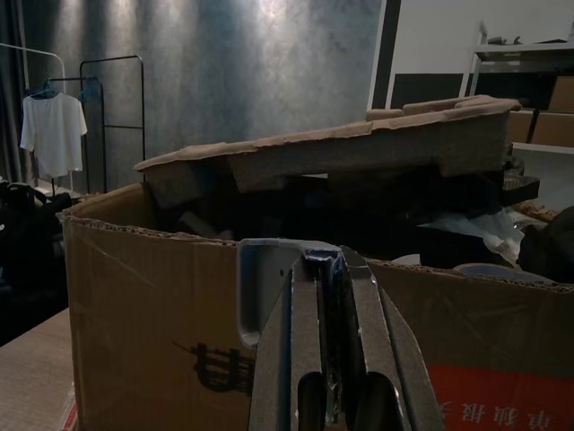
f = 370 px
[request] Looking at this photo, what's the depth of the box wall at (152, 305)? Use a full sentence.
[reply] The scene depth at the box wall at (152, 305) is 9.3 in.
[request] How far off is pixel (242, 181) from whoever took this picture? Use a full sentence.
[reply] From where the picture was taken, pixel (242, 181) is about 13.1 in away.
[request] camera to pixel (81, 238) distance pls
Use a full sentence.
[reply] The range from the camera to pixel (81, 238) is 9.2 in.
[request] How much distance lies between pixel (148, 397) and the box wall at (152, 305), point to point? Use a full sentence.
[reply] A straight line from pixel (148, 397) to the box wall at (152, 305) would be 3.0 in long.
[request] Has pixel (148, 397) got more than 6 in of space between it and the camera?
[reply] Yes.
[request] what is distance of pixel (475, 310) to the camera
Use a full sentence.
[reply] Looking through the camera, pixel (475, 310) is about 8.3 in away.
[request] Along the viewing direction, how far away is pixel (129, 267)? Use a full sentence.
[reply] Pixel (129, 267) lies at roughly 9.1 in from the camera.
